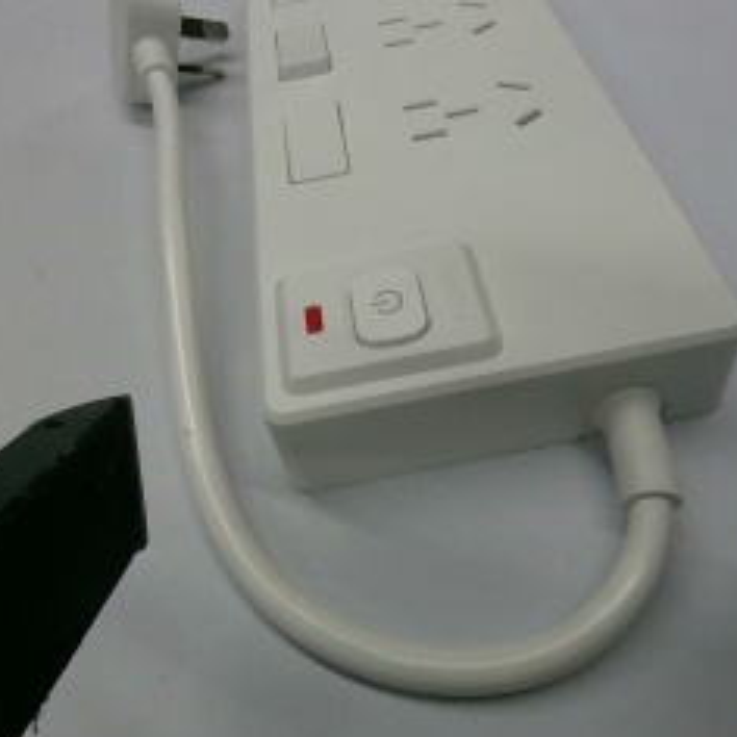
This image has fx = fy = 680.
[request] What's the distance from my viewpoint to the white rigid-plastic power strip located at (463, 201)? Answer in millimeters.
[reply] 141 millimeters from the camera.
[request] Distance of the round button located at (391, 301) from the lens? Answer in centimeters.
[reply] That's 12 centimeters.
